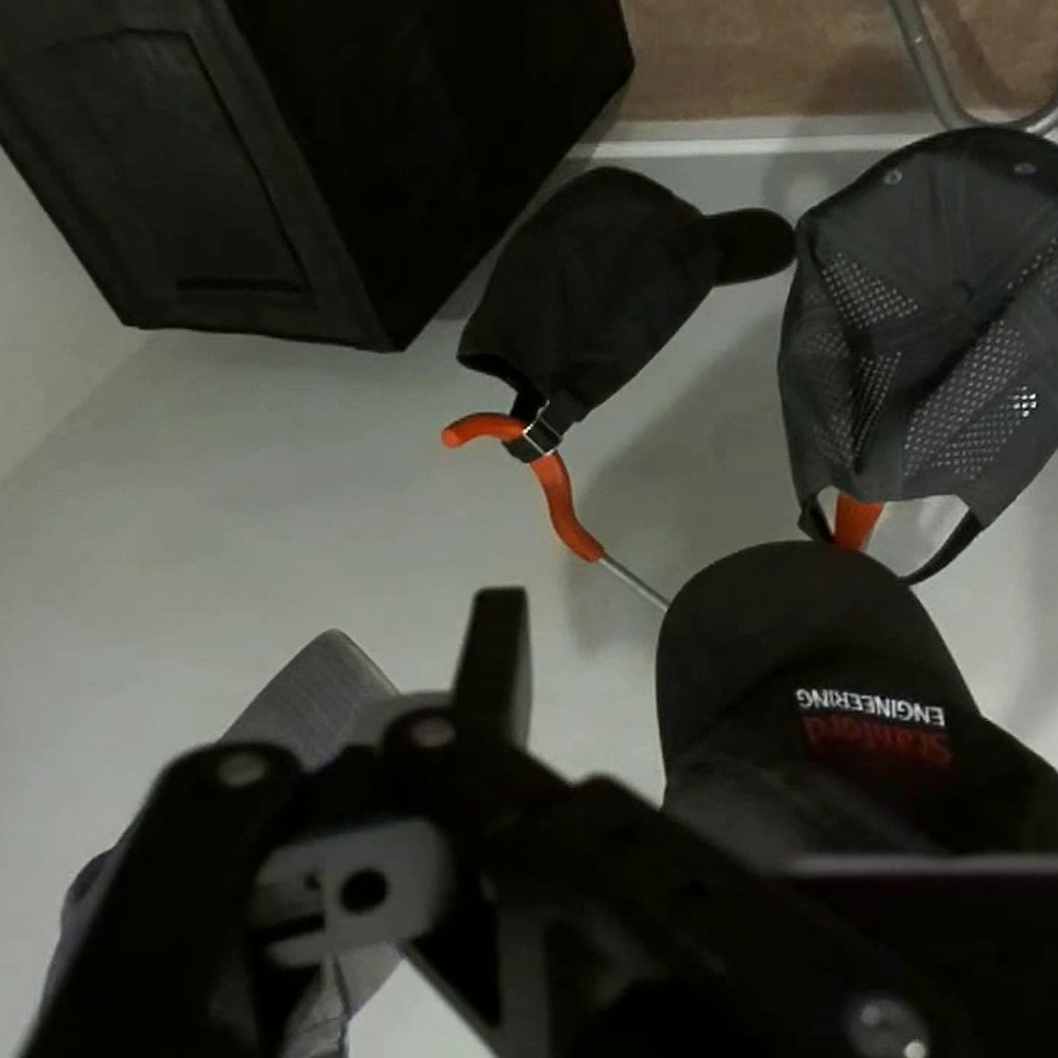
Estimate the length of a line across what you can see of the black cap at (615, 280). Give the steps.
Real size ≈ 11.7 cm
Edge pixels: (554, 197), (664, 346)
Size in the image = √((664 - 554)² + (346 - 197)²) = 185 px
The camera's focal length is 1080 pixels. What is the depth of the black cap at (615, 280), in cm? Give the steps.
Distance = focal length × real size / size in the image = 1080 × 11.7 / 185 = 68.3 cm
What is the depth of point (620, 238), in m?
0.688
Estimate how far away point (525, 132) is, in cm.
144.6
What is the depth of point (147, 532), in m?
1.371
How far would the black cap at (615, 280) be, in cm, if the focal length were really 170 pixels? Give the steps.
Distance = focal length × real size / size in the image = 170 × 11.7 / 185 = 10.8 cm
